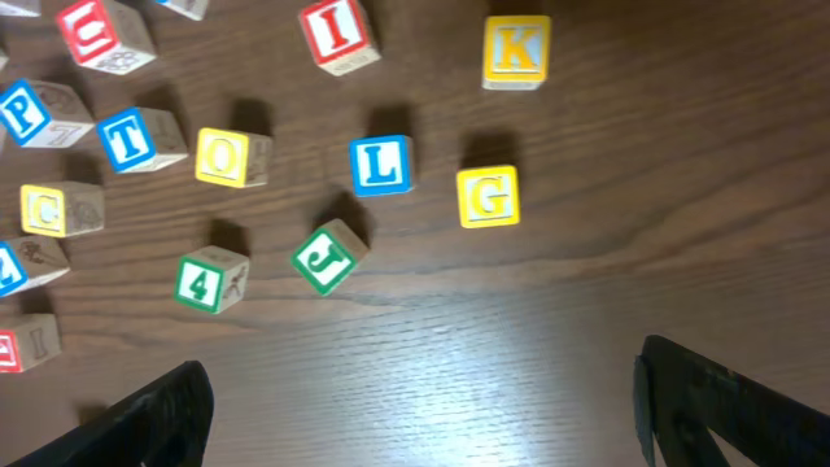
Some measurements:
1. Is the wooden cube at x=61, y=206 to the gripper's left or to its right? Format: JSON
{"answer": "left"}
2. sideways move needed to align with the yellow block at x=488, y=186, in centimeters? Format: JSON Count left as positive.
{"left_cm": -3.9}
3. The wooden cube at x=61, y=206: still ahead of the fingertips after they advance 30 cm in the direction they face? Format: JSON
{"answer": false}
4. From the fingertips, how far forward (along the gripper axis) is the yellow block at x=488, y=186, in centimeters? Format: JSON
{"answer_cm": 13.5}
